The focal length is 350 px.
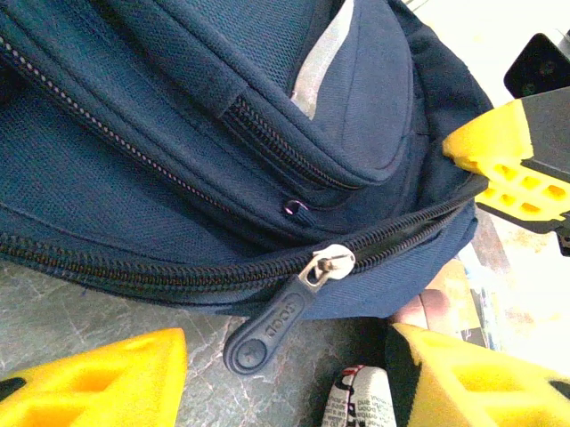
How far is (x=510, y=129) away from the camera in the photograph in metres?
0.162

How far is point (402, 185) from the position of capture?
170mm

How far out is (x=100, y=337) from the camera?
0.377 ft

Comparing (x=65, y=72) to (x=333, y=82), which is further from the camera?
(x=333, y=82)

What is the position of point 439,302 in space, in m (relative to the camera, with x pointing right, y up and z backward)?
(0.083, -0.046, -0.183)

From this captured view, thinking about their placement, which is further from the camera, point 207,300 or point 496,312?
point 496,312

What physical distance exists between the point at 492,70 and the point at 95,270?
722 millimetres

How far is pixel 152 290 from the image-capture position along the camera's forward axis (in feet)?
0.292

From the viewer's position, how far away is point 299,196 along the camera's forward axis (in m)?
0.116

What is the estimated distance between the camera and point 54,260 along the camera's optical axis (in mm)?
81

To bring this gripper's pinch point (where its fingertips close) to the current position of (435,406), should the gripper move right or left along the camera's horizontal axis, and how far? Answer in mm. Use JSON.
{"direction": "right", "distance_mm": 27}

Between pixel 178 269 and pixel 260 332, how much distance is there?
0.027m

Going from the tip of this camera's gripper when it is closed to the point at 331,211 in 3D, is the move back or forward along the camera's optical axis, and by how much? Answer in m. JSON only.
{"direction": "forward", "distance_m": 0.035}

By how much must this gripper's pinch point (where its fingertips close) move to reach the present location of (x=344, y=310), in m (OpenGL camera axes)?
(0.020, 0.002, -0.024)

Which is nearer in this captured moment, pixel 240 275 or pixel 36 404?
pixel 36 404

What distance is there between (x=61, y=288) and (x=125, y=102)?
68 millimetres

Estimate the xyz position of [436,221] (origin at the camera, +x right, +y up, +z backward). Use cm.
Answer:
(6.2, -0.3, -13.8)

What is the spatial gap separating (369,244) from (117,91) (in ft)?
0.271

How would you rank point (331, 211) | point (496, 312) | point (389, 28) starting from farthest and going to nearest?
point (496, 312) > point (389, 28) > point (331, 211)

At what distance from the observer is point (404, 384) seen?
78 millimetres

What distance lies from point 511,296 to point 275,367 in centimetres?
48.8

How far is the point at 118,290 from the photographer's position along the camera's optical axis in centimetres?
8.7

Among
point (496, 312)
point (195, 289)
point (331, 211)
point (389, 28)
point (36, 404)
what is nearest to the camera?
point (36, 404)

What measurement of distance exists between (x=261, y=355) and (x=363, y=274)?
0.043 meters

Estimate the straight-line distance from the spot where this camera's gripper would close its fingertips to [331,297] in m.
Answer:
0.023

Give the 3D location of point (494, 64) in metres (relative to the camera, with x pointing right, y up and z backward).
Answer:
(0.374, 0.263, -0.607)

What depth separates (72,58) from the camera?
0.075m
